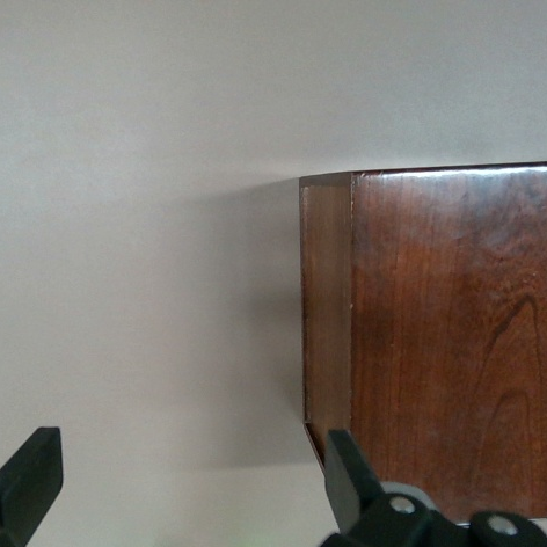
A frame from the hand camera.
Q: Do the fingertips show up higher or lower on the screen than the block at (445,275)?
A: lower
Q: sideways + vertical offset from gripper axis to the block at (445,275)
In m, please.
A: right by 0.203 and up by 0.049
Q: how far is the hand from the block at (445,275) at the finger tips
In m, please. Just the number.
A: 0.309
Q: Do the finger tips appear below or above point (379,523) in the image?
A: above
